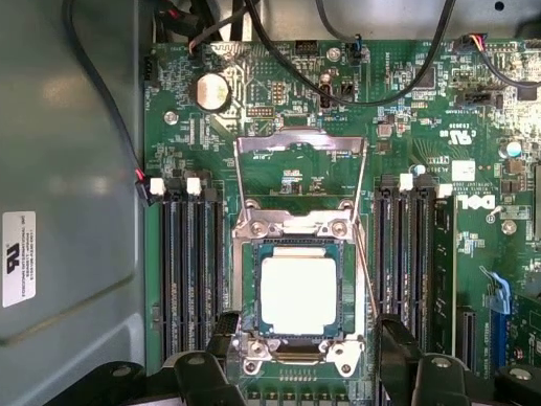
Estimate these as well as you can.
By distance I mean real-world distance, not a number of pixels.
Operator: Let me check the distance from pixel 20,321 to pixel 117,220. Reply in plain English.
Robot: The straight-line distance between pixel 20,321 and pixel 117,220 is 8.2 centimeters.
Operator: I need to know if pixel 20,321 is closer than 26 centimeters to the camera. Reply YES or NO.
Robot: YES
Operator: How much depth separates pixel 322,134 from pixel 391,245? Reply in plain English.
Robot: The distance from the camera to pixel 391,245 minus the distance to pixel 322,134 comes out to 4.8 centimeters.
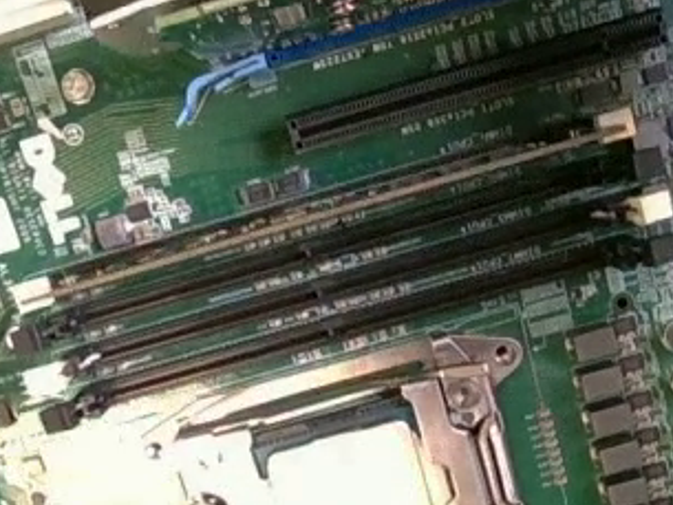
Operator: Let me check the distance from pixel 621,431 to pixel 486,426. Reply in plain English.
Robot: The straight-line distance between pixel 621,431 and pixel 486,426 is 3.6 centimeters.
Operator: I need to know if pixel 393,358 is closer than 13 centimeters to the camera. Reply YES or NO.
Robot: NO
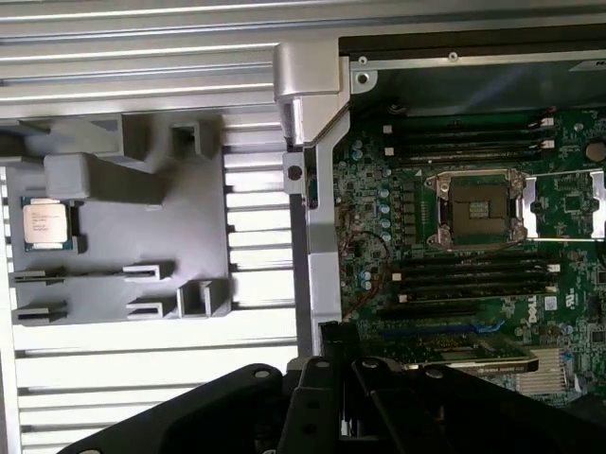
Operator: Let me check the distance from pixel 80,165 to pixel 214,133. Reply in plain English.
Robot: The straight-line distance between pixel 80,165 and pixel 214,133 is 15.4 centimeters.
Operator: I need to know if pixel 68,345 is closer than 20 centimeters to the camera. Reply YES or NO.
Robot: NO
